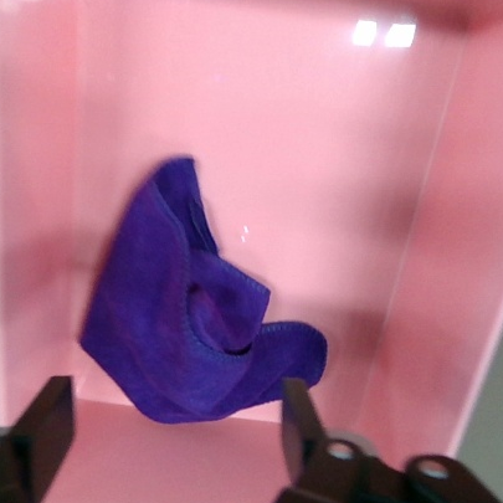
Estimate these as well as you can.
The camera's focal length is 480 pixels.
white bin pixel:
not found
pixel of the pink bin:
(409,334)
